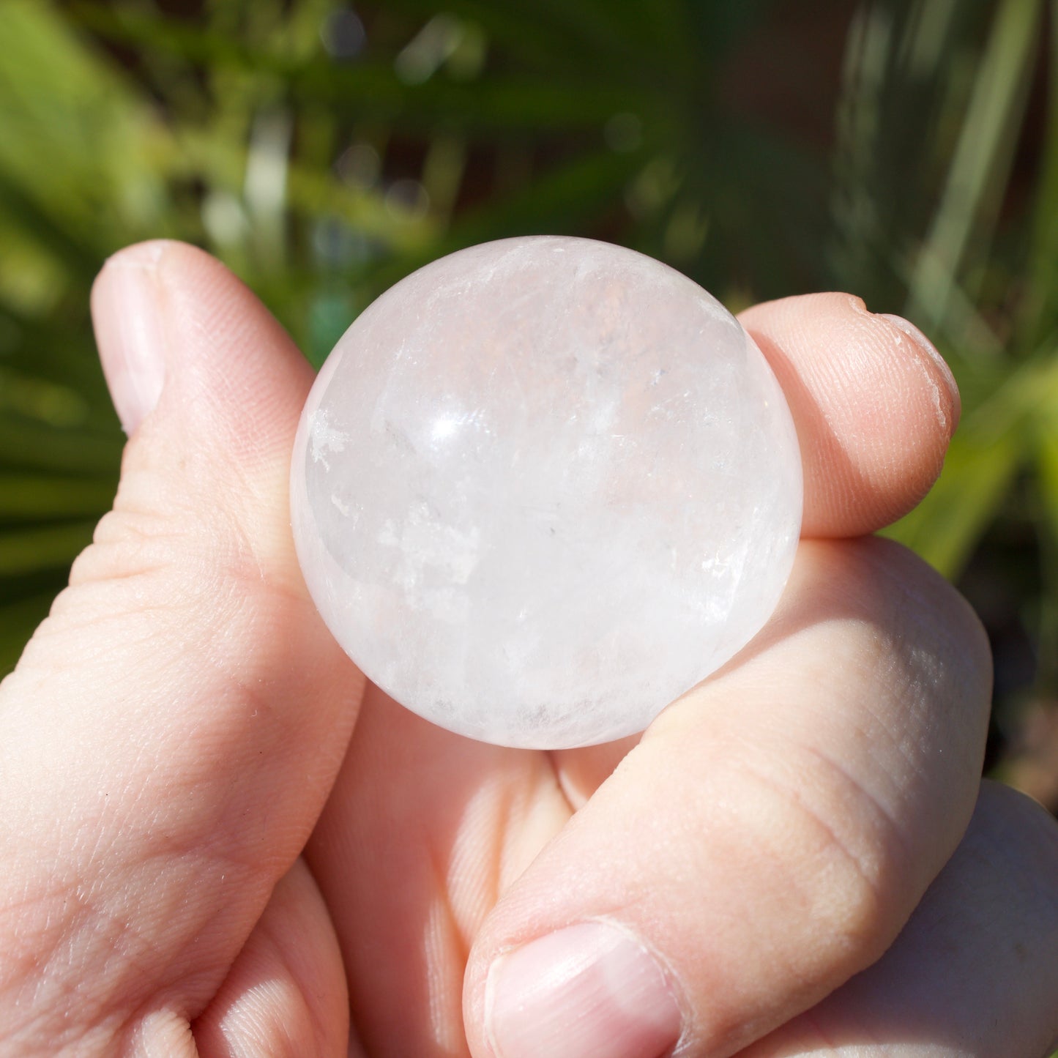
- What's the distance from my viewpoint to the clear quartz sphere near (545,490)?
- 11.6 cm
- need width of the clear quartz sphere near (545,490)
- 3.8 cm
